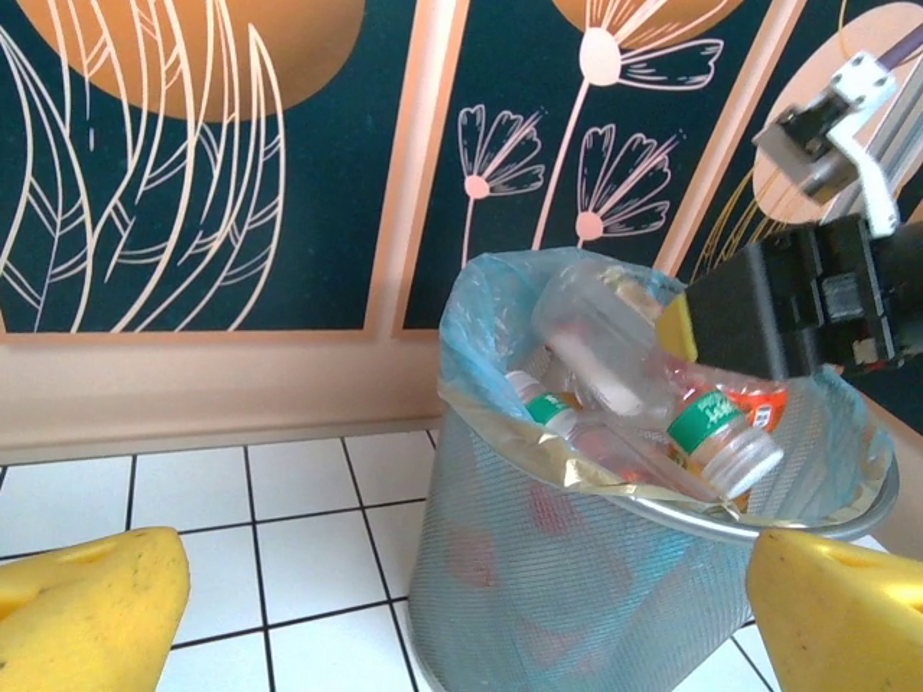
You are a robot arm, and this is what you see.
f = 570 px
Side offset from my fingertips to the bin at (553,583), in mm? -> right by 47 millimetres
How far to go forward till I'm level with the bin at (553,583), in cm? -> about 14.2 centimetres
